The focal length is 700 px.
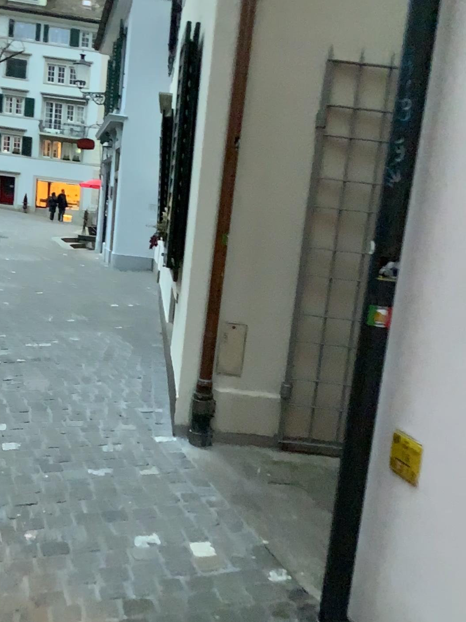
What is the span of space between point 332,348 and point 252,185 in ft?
3.28

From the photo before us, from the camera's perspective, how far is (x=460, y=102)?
1.87 m

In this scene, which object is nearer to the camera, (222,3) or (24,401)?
(222,3)

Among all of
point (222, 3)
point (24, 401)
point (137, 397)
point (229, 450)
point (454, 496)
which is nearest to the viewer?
point (454, 496)

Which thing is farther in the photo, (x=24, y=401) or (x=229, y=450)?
(x=24, y=401)

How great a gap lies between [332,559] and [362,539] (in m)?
0.13

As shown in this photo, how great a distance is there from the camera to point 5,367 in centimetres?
495

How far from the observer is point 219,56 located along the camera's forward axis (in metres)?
3.62

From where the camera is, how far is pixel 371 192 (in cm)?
373

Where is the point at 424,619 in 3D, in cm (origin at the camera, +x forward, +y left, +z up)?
(187, -51, -82)

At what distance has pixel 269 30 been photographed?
3.67 metres

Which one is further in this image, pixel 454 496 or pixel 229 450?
pixel 229 450

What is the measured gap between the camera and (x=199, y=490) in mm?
3273

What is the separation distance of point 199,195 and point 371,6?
1302mm

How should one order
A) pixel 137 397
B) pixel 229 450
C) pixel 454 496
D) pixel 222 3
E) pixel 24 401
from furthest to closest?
pixel 137 397, pixel 24 401, pixel 229 450, pixel 222 3, pixel 454 496

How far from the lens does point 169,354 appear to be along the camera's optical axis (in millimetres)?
4044

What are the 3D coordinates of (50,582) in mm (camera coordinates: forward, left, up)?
(2352, 616, -921)

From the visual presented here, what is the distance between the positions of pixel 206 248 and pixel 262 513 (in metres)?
1.44

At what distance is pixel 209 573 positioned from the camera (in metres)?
2.52

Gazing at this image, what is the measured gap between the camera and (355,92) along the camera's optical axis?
3.70m

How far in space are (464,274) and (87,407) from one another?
9.78 feet

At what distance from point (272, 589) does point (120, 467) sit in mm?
1231

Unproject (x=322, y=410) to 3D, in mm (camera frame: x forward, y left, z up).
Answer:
(3980, -508, -567)
